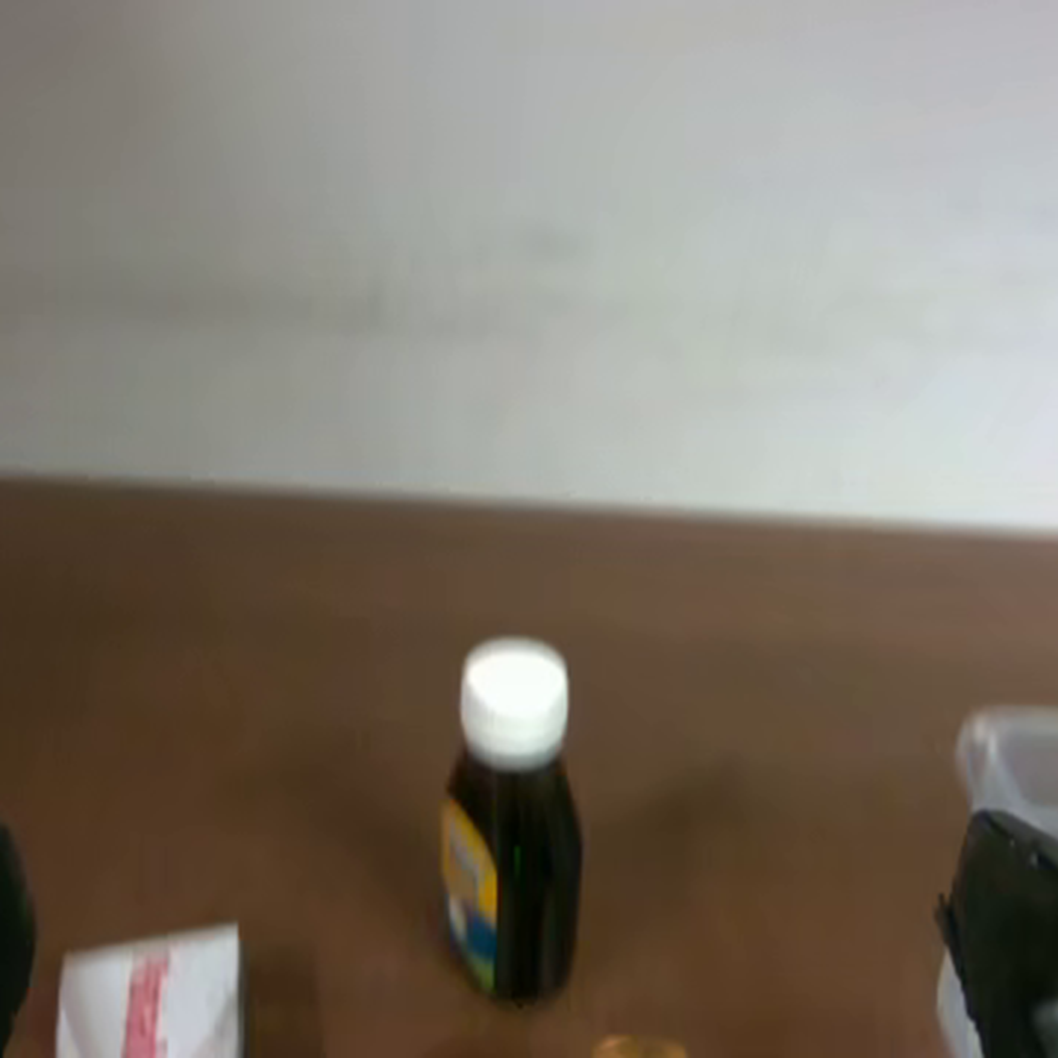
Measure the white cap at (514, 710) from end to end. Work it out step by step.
Actual span ≈ 3.7 cm
Edge pixels: (514, 639), (514, 768)
Span in pixels = 768 − 639 = 129 px
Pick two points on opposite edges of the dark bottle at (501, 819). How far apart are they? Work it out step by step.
Actual span ≈ 3.9 cm
Edge pixels: (445, 819), (574, 819)
Span in pixels = 574 − 445 = 129 px
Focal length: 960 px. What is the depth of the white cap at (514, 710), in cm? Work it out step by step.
Depth = focal length × actual span ÷ span in pixels = 960 × 3.7 ÷ 129 = 27.5 cm
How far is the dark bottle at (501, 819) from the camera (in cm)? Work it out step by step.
Depth = focal length × actual span ÷ span in pixels = 960 × 3.9 ÷ 129 = 29.0 cm
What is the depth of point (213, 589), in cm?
53.6
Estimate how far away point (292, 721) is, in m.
0.429
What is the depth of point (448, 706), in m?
0.440
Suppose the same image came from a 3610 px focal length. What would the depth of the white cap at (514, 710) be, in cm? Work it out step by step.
Depth = focal length × actual span ÷ span in pixels = 3610 × 3.7 ÷ 129 = 103.5 cm
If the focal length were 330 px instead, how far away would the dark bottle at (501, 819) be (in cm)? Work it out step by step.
Depth = focal length × actual span ÷ span in pixels = 330 × 3.9 ÷ 129 = 10.0 cm
